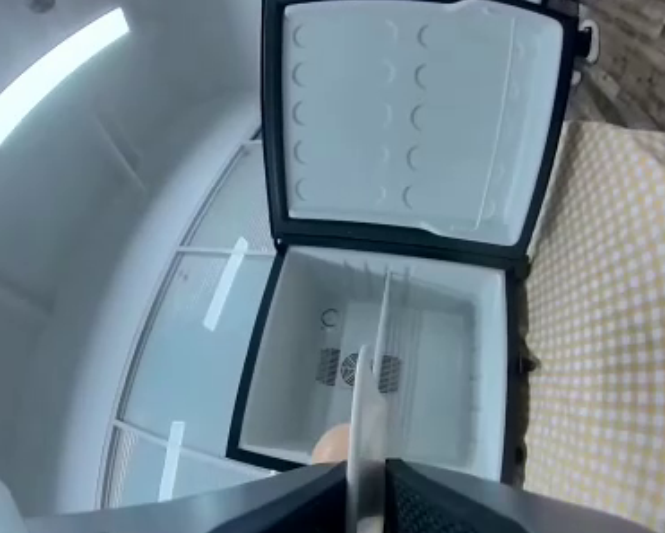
Is the surface at 465,104 located more distant from the camera compared to the surface at 237,153? Answer yes or no. Answer: no
Distance of the surface at 146,447 relative to the surface at 493,304 in centimeters? Answer: about 165.6cm
For this image, determine the depth of the surface at 146,447. [centimeters] Answer: about 107.8cm
Tell me the distance between the camera and the surface at 493,304. [centimeters] Answer: about 45.5cm
What's the range from the camera to the surface at 312,259 in centimeters? Answer: about 55.1cm
Work out how far the surface at 391,209 is from the camera's viewpoint. [centimeters] Answer: about 44.8cm
Report the point-to-point distance between the surface at 312,259 and the surface at 391,209. [centimeters] Answer: about 18.9cm
